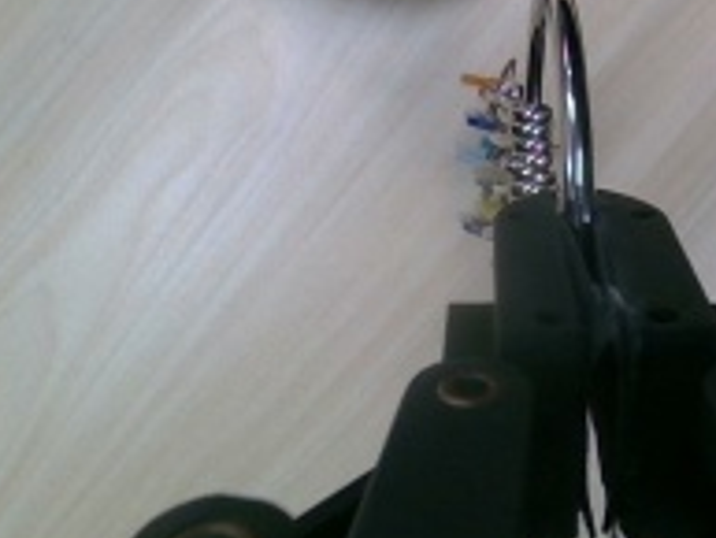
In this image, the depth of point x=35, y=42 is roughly 30.2 cm.
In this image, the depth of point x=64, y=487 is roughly 33.6 cm.
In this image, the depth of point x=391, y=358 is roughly 31.3 cm.
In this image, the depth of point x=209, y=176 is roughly 30.6 cm.
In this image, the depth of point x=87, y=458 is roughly 33.3 cm.
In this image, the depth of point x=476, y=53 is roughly 28.7 cm.
